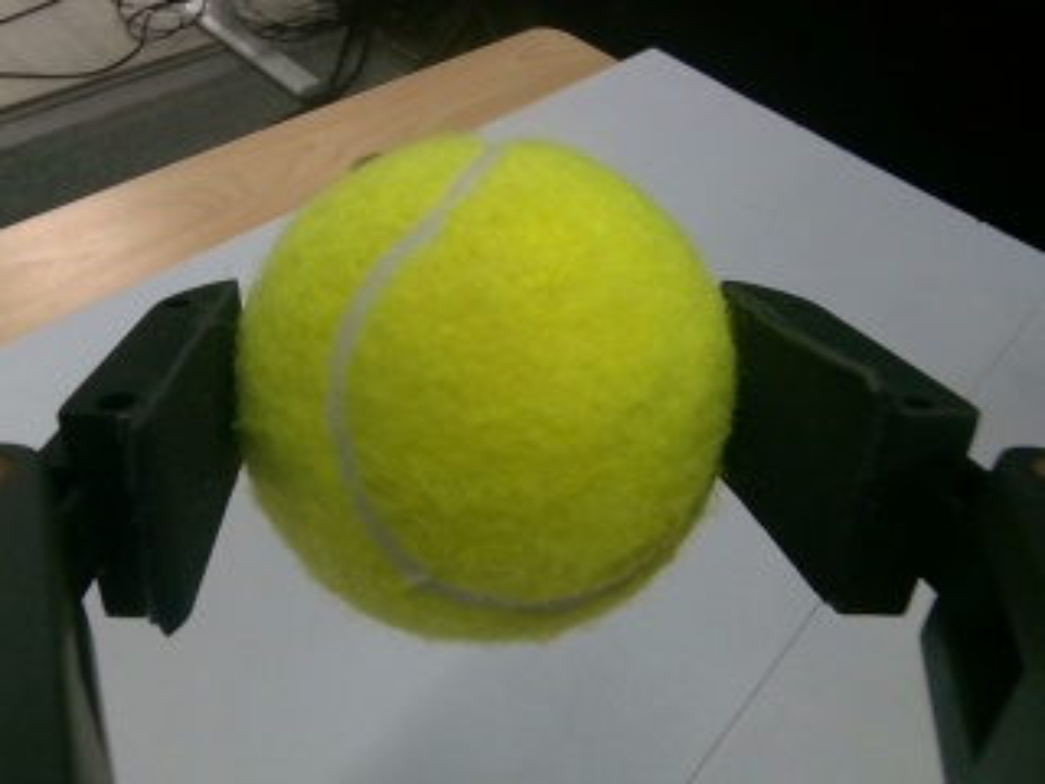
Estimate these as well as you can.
(1) Quick one: is the tennis ball at (484, 351) under 6 in wide? True or false?
Solution: True.
(2) From where this photo was taken, how far away is the tennis ball at (484, 351) in inches? A rough figure will do.
Solution: 3
